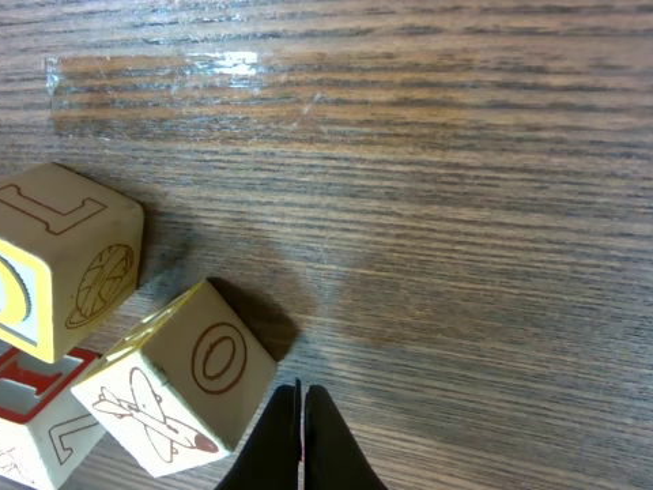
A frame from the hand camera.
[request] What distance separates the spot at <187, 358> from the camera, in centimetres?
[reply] 9.3 centimetres
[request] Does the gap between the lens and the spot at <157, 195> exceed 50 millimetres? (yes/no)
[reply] yes
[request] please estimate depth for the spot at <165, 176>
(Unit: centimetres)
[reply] 10.0 centimetres
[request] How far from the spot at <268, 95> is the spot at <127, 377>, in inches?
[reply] 2.5 inches
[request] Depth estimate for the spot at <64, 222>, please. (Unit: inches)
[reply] 3.5 inches
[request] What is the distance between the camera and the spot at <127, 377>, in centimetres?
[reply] 8.8 centimetres
